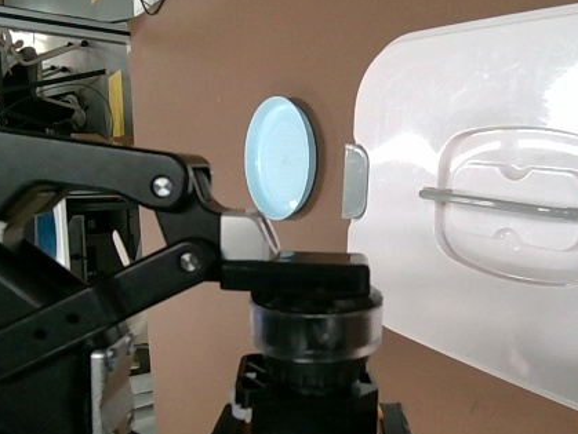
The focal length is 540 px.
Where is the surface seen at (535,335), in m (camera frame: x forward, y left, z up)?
(0.321, -0.157, -0.075)

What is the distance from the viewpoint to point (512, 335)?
0.336m

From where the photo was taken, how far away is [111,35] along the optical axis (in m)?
1.326

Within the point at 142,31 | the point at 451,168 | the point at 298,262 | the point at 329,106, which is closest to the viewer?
the point at 298,262

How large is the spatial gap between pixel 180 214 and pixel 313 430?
6.3 centimetres

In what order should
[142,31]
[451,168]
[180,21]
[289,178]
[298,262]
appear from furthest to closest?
[142,31], [180,21], [289,178], [451,168], [298,262]

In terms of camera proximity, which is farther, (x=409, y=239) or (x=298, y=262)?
(x=409, y=239)

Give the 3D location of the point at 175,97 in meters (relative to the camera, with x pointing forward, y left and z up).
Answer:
(1.149, 0.231, 0.248)

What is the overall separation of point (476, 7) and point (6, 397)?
0.524 meters

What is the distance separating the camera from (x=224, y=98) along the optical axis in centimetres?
97.3

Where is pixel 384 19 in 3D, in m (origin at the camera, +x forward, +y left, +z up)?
(0.627, -0.113, 0.232)

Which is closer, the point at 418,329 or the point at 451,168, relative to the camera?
the point at 451,168

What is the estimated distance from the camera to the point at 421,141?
39.3 centimetres

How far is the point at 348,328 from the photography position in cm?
12.7

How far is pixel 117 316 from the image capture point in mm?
133

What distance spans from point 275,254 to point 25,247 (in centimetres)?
6.9

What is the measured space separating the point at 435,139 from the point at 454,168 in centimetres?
2.7

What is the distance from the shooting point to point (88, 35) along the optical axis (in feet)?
4.295

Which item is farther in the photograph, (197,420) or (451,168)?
(197,420)

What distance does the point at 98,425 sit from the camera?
0.452 ft

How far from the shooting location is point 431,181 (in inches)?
15.27

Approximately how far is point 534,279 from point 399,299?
0.121 meters

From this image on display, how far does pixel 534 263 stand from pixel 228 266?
25.3 centimetres
